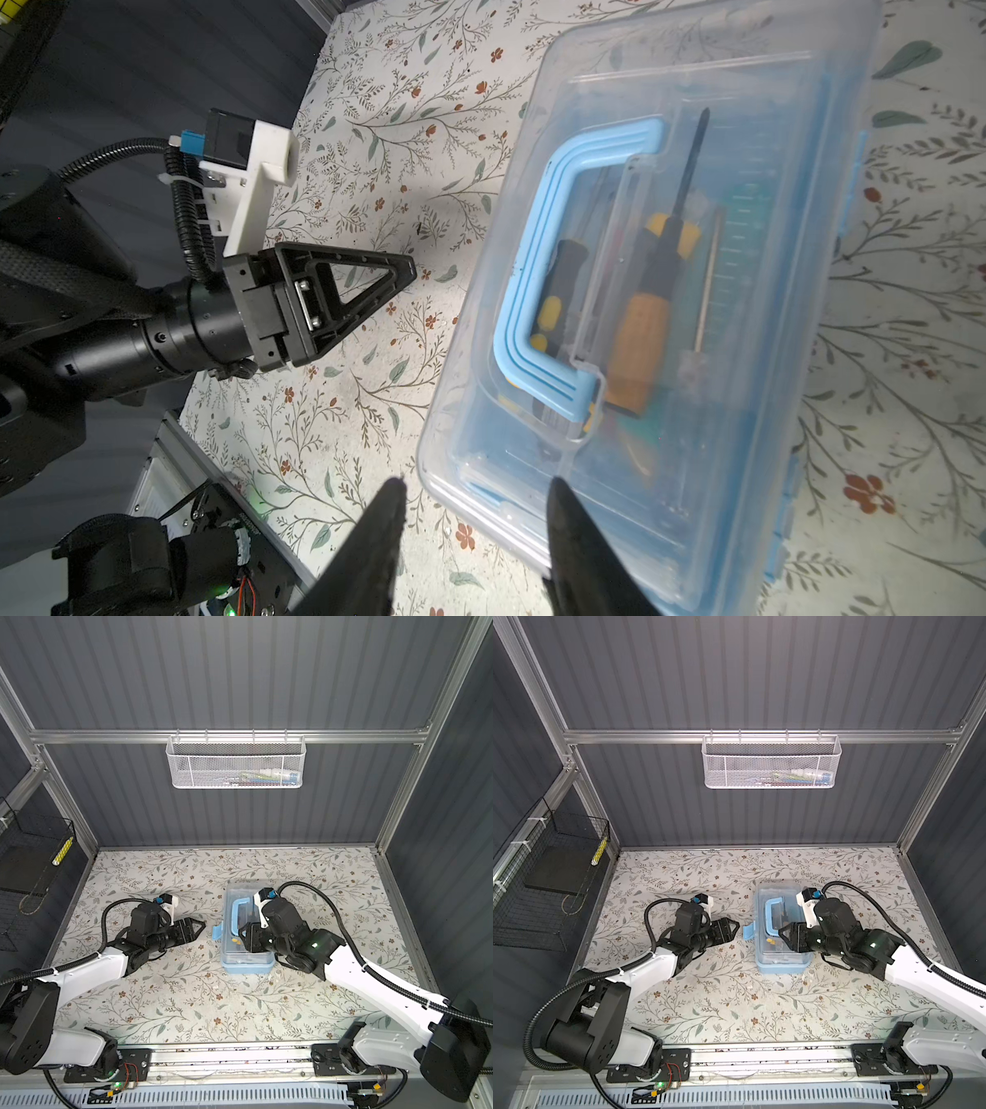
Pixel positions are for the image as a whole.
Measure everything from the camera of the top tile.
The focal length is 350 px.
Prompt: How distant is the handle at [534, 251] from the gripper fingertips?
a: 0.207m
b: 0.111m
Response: b

